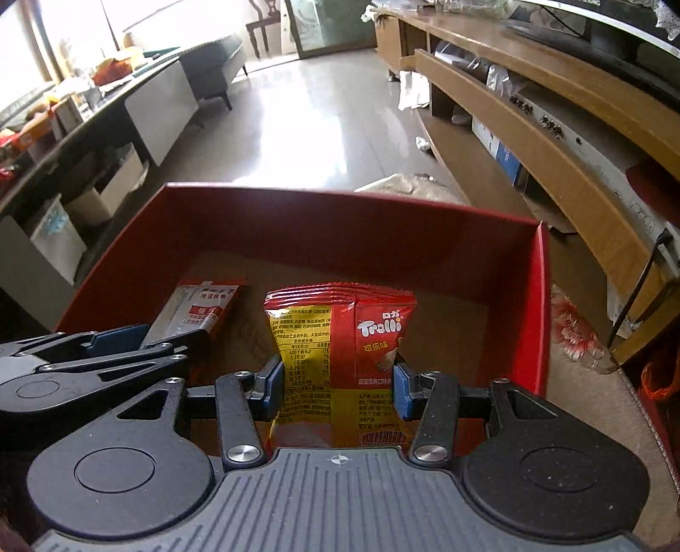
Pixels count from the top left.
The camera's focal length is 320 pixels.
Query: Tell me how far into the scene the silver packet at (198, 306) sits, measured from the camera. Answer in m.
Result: I'd estimate 0.205 m.
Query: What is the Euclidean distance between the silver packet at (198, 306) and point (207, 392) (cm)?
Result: The distance is about 13.6 cm.
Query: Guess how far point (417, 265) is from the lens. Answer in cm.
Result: Looks like 19.2 cm.
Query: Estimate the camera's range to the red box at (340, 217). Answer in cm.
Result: About 18.8 cm.
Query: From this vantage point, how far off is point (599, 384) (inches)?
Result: Somewhere near 5.5 in.
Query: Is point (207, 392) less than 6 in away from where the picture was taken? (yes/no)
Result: Yes
